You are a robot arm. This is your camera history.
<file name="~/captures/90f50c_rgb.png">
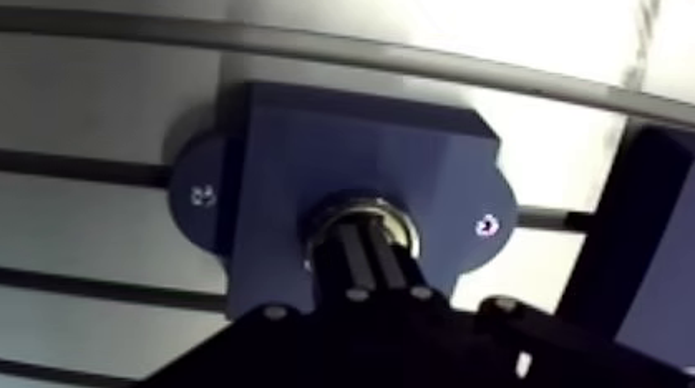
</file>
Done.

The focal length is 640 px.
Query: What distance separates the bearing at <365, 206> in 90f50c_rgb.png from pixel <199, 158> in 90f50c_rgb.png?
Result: ~0.053m
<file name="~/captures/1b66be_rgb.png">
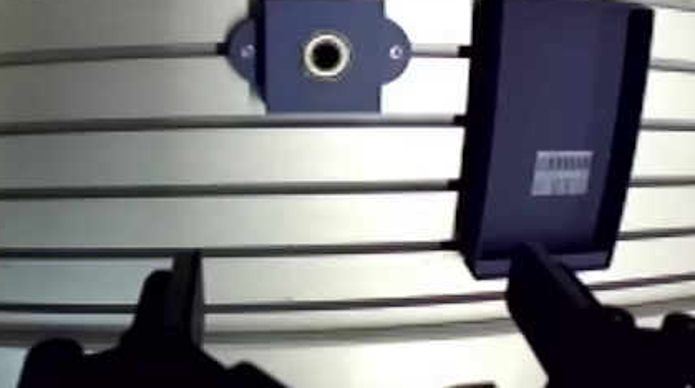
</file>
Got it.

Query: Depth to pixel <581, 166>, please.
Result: Somewhere near 0.475m.
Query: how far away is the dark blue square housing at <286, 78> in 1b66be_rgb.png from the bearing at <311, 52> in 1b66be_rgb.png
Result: They're about 0.023m apart.
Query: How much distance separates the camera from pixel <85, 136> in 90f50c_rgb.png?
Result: Maybe 0.193m.
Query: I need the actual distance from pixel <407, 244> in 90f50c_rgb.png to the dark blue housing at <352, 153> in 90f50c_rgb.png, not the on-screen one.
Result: It comes to 0.032m.
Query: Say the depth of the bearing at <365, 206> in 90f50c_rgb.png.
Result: Roughly 0.185m.
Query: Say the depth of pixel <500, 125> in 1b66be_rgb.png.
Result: It's about 0.450m away.
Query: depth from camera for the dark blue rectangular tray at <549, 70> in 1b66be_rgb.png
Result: Close to 0.439m.
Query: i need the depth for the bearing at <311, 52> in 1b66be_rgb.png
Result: Its depth is about 0.388m.
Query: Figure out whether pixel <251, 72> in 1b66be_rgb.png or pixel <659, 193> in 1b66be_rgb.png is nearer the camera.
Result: Pretty sure it's pixel <251, 72> in 1b66be_rgb.png.
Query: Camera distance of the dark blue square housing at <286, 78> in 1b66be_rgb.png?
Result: The camera is 0.392m from the dark blue square housing at <286, 78> in 1b66be_rgb.png.
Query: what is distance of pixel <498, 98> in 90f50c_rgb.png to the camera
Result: About 0.206m.
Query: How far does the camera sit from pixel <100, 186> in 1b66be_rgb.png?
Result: I'd estimate 0.429m.
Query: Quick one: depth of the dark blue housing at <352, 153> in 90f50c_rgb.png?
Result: I'd estimate 0.181m.
